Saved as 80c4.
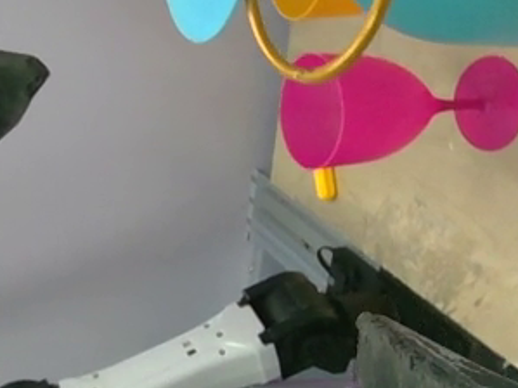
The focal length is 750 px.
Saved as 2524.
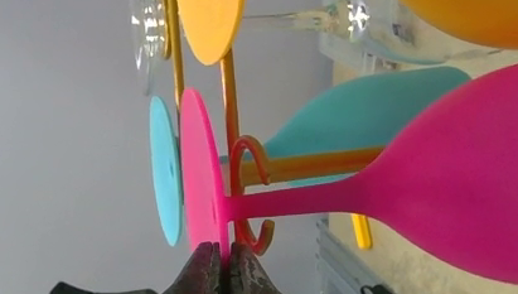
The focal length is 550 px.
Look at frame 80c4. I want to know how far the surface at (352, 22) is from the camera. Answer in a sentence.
The surface at (352, 22) is at a depth of 777 mm.
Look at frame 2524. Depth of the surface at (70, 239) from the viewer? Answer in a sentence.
The z-distance from the camera to the surface at (70, 239) is 820 mm.
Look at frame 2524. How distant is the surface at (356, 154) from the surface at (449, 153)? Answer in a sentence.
The actual distance between the surface at (449, 153) and the surface at (356, 154) is close to 71 mm.
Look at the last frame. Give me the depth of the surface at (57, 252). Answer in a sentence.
The range from the camera to the surface at (57, 252) is 820 mm.
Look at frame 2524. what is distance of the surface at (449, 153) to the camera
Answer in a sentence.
Along the camera's viewing axis, the surface at (449, 153) is 168 mm out.
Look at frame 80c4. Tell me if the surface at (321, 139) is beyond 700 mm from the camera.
Nope
